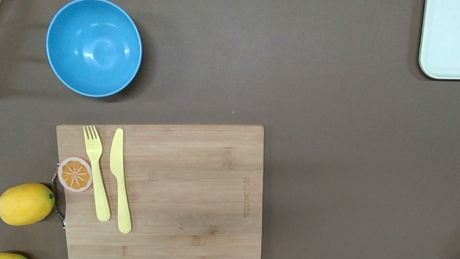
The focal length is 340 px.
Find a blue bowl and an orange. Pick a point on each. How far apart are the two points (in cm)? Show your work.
Blue bowl: pixel (94, 40), depth ≈ 50.6 cm
Orange: pixel (74, 170), depth ≈ 53.9 cm
Offset across the image ≈ 20.3 cm
Depth offset = 53.9 - 50.6 = 3.3 cm
Total distance = sqrt(offset across the image^2 + depth offset^2) = sqrt(20.3^2 + 3.3^2) = 20.6 cm
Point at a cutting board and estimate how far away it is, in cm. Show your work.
Location: (193, 175)
Edges: (65, 195), (261, 195)
Apparent span = 261 - 65 = 196 px
Actual span ≈ 32.2 cm
Depth = focal length * actual span / apparent span = 340 * 32.2 / 196 = 55.9 cm
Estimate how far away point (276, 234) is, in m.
0.573
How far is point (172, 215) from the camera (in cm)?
55.7
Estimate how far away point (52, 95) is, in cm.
53.3
